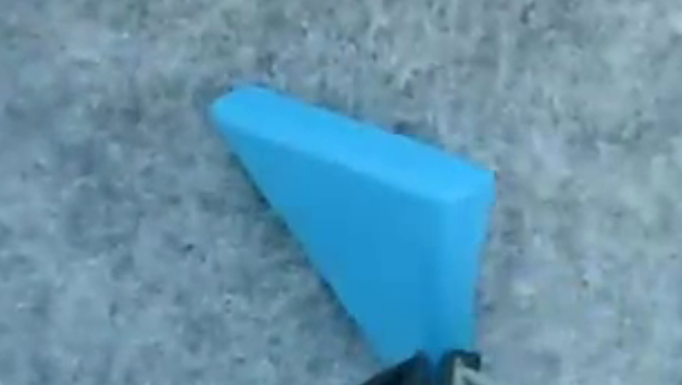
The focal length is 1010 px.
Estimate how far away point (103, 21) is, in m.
0.128
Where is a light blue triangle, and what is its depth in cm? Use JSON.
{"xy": [387, 213], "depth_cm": 11.7}
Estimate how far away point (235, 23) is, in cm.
12.5
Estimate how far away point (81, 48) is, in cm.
12.9
